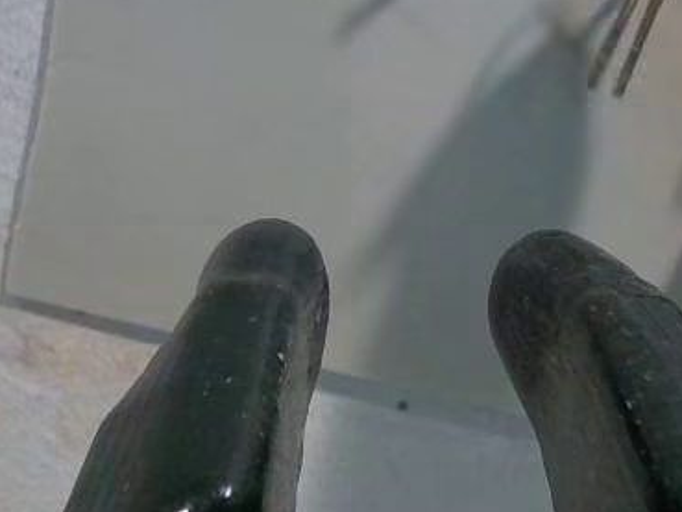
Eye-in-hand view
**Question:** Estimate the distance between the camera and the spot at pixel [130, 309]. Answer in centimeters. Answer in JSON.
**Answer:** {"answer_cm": 25.8}

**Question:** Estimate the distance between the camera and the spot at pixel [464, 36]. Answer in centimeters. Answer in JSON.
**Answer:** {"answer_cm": 22.5}

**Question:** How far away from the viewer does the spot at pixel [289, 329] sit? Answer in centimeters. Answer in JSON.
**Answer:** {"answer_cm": 7.5}

